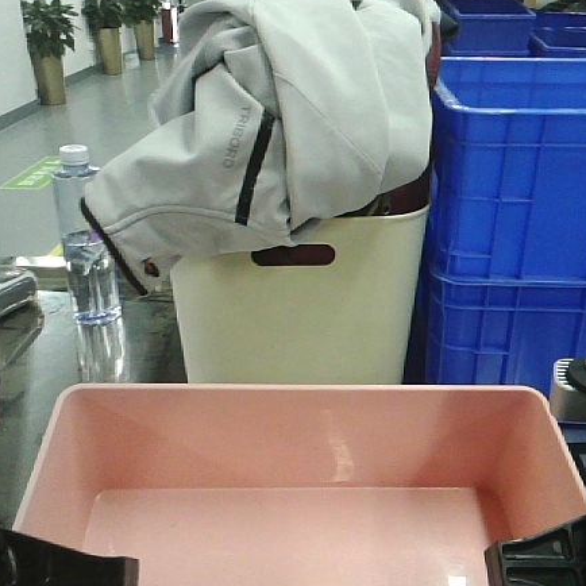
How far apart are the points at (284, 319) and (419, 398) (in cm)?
21.4
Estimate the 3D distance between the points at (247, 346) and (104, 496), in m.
0.211
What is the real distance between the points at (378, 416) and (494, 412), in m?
0.082
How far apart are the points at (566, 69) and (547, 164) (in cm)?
31.8
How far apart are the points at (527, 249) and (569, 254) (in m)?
0.041
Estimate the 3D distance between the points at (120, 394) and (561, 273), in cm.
41.4
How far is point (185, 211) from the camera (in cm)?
49.1
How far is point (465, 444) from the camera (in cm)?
48.0
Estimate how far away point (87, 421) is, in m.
0.445
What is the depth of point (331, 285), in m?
0.618
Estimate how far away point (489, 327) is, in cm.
65.1
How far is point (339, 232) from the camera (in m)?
0.592
